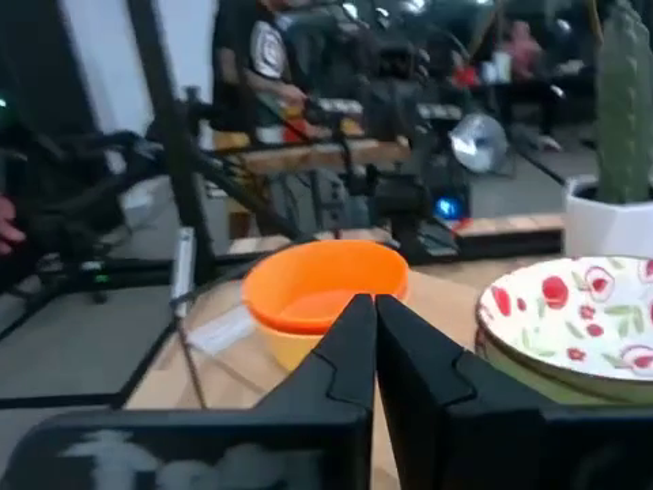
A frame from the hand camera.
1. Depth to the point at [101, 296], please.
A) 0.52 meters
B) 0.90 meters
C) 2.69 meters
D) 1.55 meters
C) 2.69 meters
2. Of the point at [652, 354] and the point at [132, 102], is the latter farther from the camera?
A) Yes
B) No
A) Yes
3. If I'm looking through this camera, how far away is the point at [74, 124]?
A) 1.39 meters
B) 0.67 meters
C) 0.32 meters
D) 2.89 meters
D) 2.89 meters
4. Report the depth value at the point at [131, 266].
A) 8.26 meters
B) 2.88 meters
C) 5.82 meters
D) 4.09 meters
B) 2.88 meters
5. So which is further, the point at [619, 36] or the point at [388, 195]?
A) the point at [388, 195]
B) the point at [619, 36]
A) the point at [388, 195]
